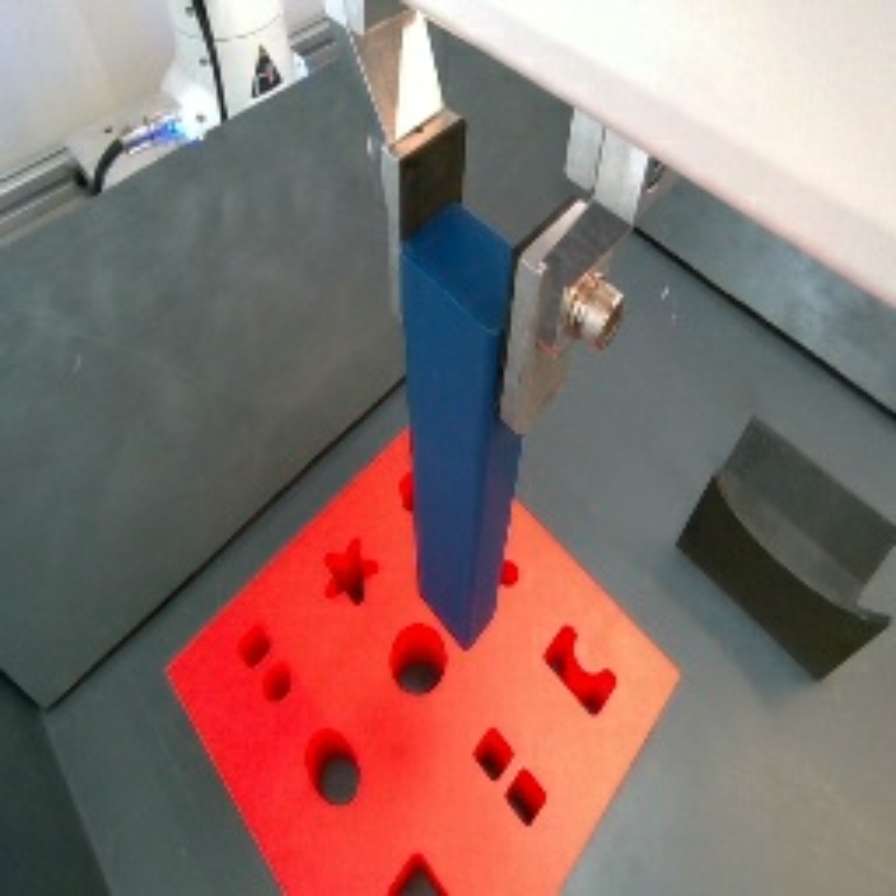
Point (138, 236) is fourteen centimetres above the tabletop.
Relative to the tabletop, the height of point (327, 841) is five centimetres.
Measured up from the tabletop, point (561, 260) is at thirty-one centimetres.
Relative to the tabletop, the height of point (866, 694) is zero centimetres.
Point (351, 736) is five centimetres above the tabletop.
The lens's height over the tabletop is thirty-eight centimetres.
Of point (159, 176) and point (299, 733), point (299, 733) is lower.
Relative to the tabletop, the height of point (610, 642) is five centimetres.
